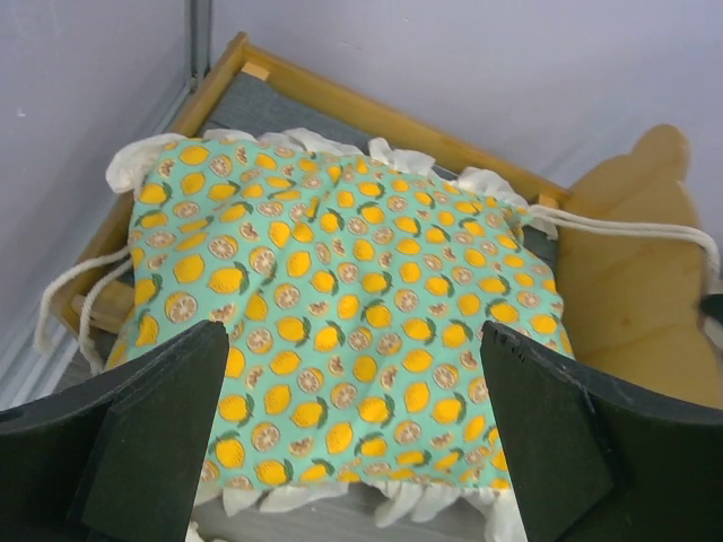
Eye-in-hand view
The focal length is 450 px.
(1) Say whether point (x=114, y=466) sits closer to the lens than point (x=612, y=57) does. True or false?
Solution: true
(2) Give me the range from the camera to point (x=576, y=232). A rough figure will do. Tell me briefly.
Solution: From the viewpoint of this photo, point (x=576, y=232) is 553 millimetres away.
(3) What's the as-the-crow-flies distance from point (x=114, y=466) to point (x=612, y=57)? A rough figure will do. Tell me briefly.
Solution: Point (x=612, y=57) lies at a distance from point (x=114, y=466) of about 614 millimetres.
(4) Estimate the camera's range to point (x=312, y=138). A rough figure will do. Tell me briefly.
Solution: Point (x=312, y=138) appears at a camera distance of 482 millimetres.
